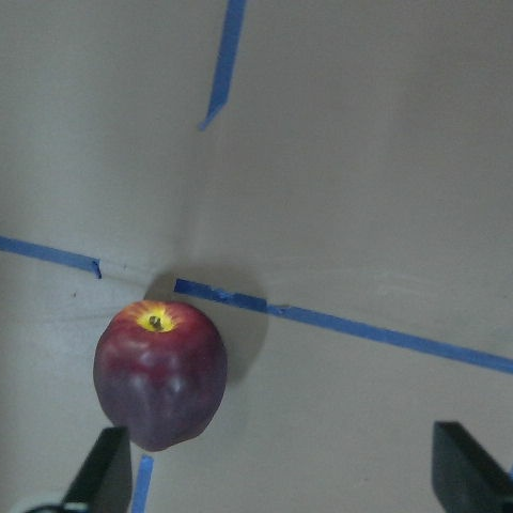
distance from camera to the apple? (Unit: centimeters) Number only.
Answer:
26.6
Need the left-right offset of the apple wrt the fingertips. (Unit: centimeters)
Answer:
left 5.6
